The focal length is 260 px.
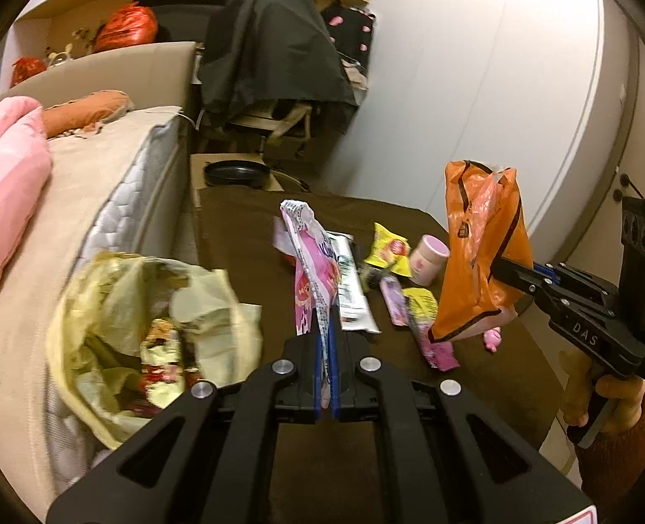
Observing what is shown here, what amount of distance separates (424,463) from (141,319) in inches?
12.58

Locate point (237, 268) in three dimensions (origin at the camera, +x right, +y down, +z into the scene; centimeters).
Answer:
(-10.2, 0.9, 29.6)

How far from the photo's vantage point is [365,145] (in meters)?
1.282

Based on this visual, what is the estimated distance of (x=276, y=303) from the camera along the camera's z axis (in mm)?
275

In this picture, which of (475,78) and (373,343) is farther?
(475,78)

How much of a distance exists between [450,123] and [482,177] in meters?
0.818

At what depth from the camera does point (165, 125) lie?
663 mm

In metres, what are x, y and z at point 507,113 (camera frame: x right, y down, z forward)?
(0.557, -0.438, 0.521)

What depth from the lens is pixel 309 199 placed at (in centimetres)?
47.6

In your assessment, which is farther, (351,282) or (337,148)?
(337,148)

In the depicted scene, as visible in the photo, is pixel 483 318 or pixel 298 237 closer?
pixel 298 237

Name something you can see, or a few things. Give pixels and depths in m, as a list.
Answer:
- pink cup [429,259]: 0.364 m
- brown table [324,467]: 0.160 m
- white milk pouch [350,288]: 0.288 m
- dark coat [274,71]: 0.729 m
- open yellow trash bag [128,321]: 0.224 m
- pink Kleenex tissue wrapper [311,275]: 0.111 m

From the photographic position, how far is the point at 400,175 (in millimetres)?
1051

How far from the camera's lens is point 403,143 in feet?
3.274

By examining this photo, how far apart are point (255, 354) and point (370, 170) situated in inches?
48.32

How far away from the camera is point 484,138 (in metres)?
0.626

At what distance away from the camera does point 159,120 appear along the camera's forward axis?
0.665 metres

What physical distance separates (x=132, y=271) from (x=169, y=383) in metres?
0.147
